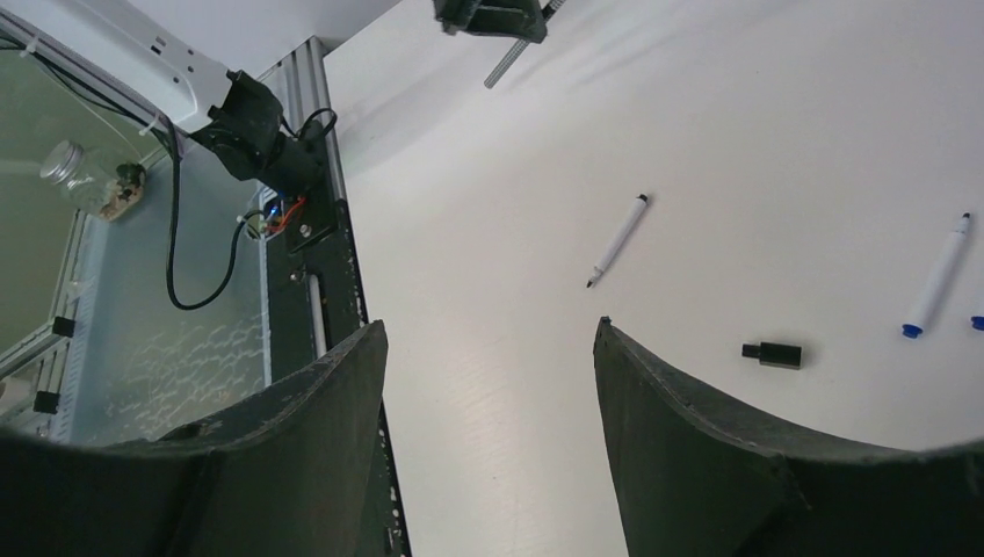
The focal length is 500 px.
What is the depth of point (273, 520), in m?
0.071
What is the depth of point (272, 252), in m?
0.596
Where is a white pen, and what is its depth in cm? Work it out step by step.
Pixel: (641, 202)
Endpoints: (590, 287), (645, 195)
Apparent size = √((645 − 590)² + (287 − 195)²) = 107 px
Physical size ≈ 8.7 cm
Depth = focal length × physical size ÷ apparent size = 500 × 8.7 ÷ 107 = 40.7 cm
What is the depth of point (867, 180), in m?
0.338
